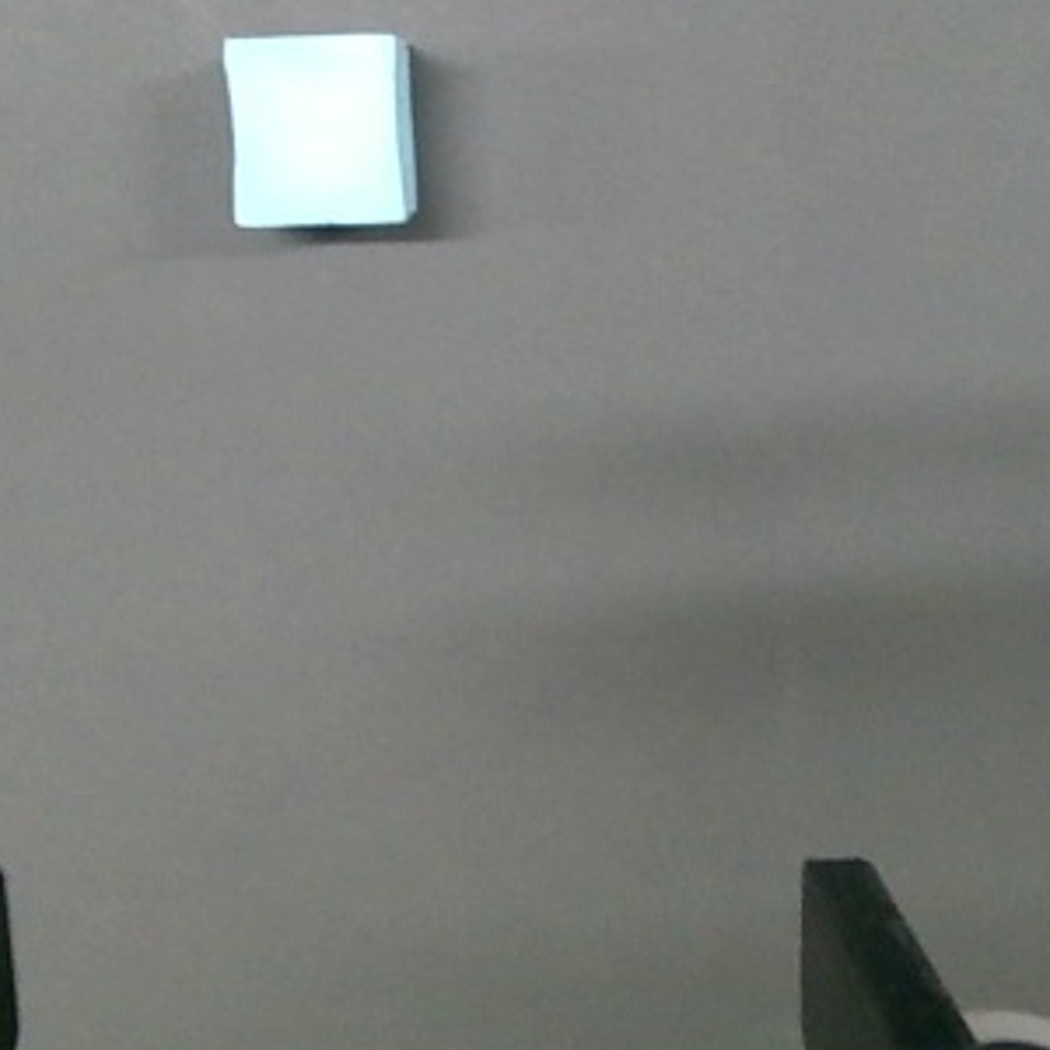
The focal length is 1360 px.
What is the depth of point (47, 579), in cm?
55.2
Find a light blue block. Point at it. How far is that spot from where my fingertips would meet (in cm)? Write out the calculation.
Where the fingertips would meet: at (412, 951), depth ≈ 16.4 cm
Light blue block: at (320, 99), depth ≈ 46.0 cm
Forward = object depth − fingertip depth = 46.0 − 16.4 = 29.6 cm
Right of the fingertips ≈ -5.0 cm
Down from the fingertips ≈ -17.7 cm
Straight-line distance = √(forward² + right² + down²) = √(29.6² + (-5.0)² + (-17.7)²) = 34.8 cm
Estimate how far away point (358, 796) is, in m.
0.57
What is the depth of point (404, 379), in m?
0.53
